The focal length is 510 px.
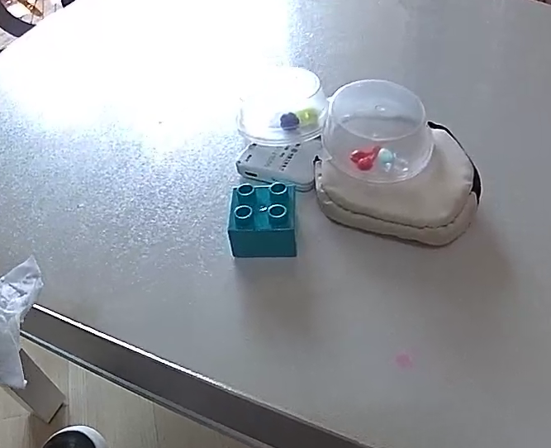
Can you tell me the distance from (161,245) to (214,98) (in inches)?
5.59

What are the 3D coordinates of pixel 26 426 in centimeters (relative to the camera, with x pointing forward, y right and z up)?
(65.4, -37.5, -29.5)

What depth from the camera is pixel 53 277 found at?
0.829ft

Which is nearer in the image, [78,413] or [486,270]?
[486,270]

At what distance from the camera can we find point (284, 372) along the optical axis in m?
0.20

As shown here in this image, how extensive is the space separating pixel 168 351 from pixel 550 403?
6.68 inches

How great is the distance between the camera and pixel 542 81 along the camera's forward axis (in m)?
0.36

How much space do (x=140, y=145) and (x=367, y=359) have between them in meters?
0.21

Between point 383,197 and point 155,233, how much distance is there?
12.0 centimetres

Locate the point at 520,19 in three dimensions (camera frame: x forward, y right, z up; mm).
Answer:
(448, 251, 220)

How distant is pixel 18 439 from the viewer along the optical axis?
25.17 inches

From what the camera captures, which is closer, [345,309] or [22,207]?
[345,309]

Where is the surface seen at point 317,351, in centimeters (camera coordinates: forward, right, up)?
(21.0, 1.8, -5.3)

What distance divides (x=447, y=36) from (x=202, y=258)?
0.31 meters

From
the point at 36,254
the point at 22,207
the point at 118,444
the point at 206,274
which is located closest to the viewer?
the point at 206,274

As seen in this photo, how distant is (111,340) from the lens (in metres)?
0.22

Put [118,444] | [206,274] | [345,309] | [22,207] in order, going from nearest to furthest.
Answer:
1. [345,309]
2. [206,274]
3. [22,207]
4. [118,444]

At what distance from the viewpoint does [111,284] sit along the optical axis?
24.5 cm

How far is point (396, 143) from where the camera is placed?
252 millimetres

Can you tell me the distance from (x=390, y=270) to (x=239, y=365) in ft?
0.28

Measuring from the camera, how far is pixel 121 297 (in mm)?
239

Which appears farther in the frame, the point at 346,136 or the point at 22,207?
the point at 22,207

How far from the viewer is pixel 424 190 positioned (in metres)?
0.25
